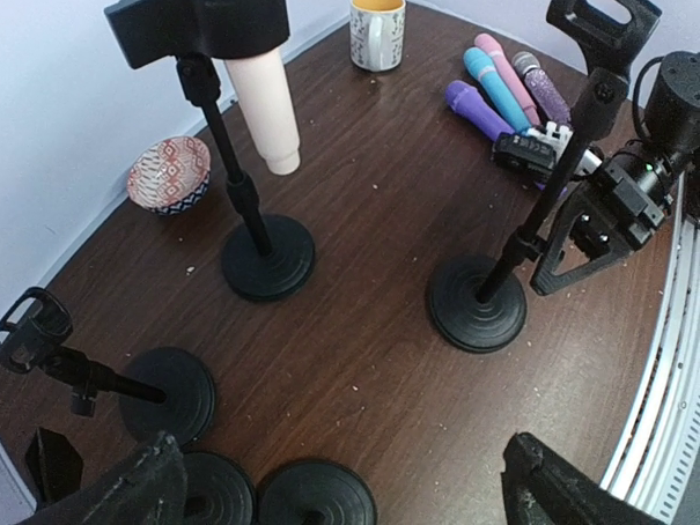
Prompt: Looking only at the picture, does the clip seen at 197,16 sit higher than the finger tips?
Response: Yes.

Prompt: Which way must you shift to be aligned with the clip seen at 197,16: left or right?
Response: Left.

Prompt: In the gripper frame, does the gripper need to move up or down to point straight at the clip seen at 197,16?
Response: Up.

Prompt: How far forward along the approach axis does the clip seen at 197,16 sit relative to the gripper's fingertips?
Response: 0.130 metres.

